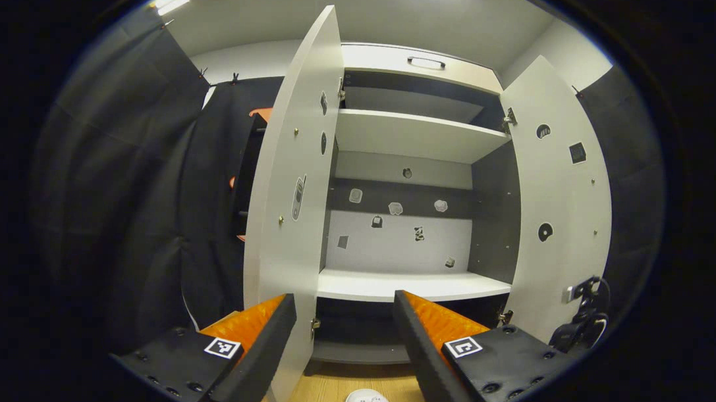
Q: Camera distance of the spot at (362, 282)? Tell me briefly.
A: Around 49.2 centimeters.
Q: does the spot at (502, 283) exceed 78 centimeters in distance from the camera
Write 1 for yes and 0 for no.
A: 0
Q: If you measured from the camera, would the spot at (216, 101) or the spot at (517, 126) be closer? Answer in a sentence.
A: The spot at (517, 126) is closest.
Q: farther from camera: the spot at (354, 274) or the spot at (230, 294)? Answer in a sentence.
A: I think the spot at (230, 294).
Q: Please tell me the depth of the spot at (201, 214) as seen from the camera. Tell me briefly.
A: Roughly 93.2 centimeters from the viewpoint.
